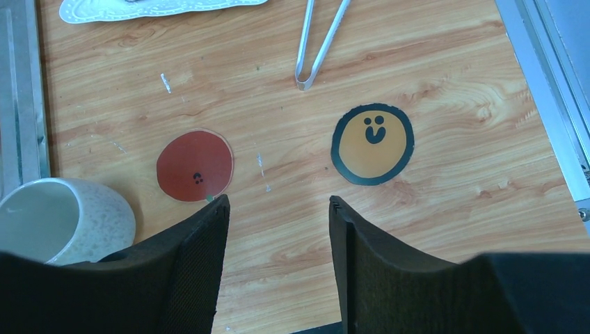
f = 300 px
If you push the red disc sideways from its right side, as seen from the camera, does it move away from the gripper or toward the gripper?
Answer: away from the gripper
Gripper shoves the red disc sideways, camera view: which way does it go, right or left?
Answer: left
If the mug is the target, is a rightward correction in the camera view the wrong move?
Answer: yes
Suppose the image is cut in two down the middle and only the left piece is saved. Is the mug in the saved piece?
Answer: yes
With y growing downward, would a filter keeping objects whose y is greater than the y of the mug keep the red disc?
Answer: no
